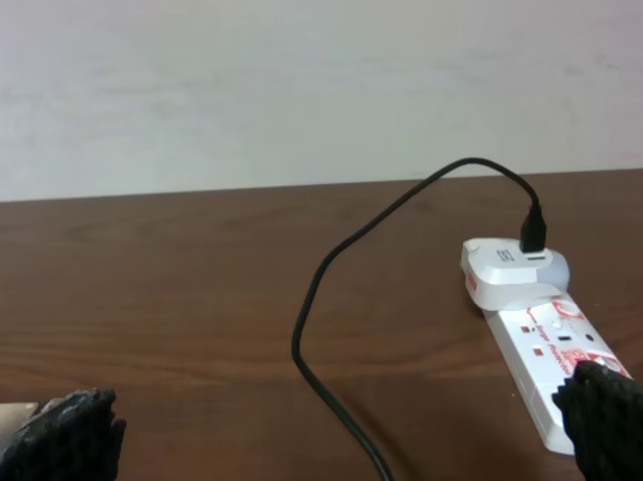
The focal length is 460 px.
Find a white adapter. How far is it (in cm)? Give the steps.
Pixel: (515, 280)
Edges: (503, 355), (584, 315)
Size in pixels = sqrt((584 - 503)**2 + (355 - 315)**2) = 90 px
Real size ~ 6.5 cm
Distance from the camera = focal length * real size / size in pixels = 460 * 6.5 / 90 = 33.2 cm
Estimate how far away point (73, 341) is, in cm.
37.2
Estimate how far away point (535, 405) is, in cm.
27.6
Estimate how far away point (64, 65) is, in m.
0.55
